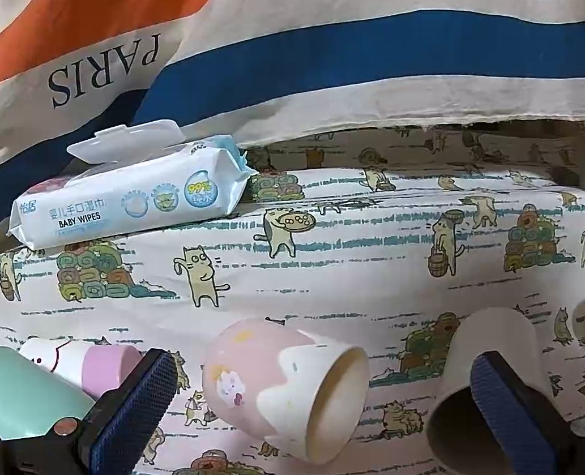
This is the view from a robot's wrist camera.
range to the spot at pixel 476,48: 256 mm
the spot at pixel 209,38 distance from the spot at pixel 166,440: 334 mm
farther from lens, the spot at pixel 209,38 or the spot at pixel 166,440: the spot at pixel 209,38
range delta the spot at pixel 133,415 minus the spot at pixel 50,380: -92 mm
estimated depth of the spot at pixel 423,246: 264 mm
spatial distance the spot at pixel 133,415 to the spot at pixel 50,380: 153 mm
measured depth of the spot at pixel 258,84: 303 mm
